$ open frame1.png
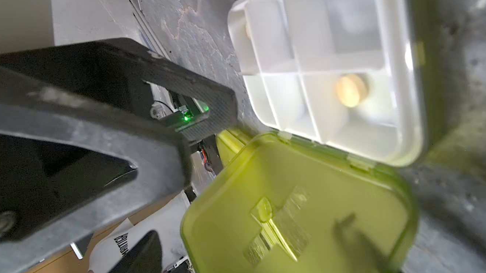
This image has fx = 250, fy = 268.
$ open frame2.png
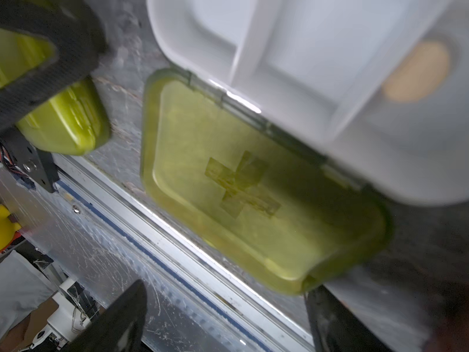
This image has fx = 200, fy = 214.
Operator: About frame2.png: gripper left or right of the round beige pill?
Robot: left
